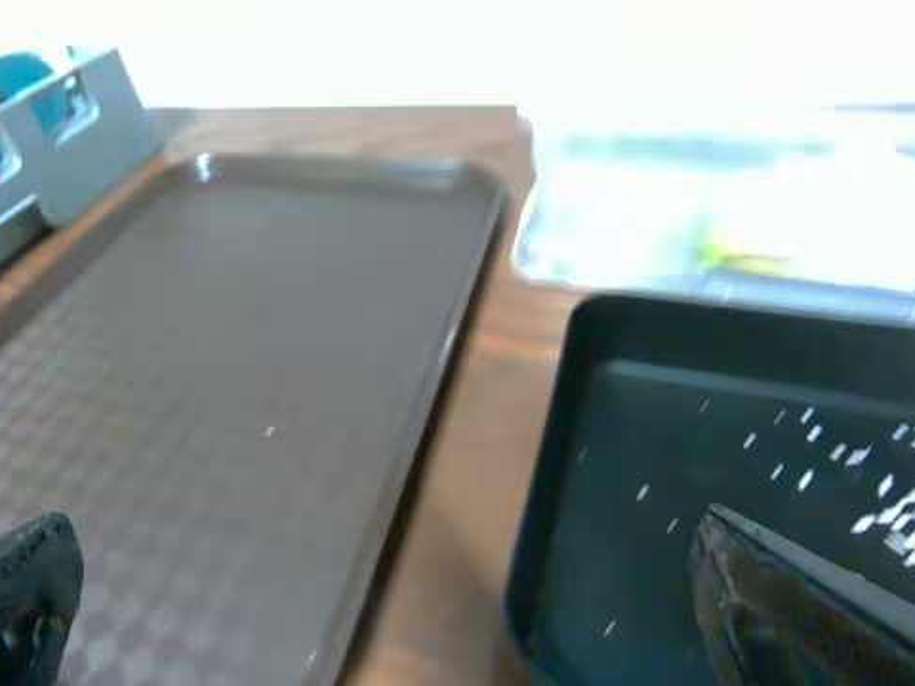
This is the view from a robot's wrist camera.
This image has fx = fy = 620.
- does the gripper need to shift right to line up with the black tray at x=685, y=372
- Yes.
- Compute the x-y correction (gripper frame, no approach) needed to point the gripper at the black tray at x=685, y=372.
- Right: 0.150 metres; down: 0.067 metres.
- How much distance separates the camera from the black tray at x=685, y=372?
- 0.298 metres.
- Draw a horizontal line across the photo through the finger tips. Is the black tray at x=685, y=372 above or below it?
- Above.
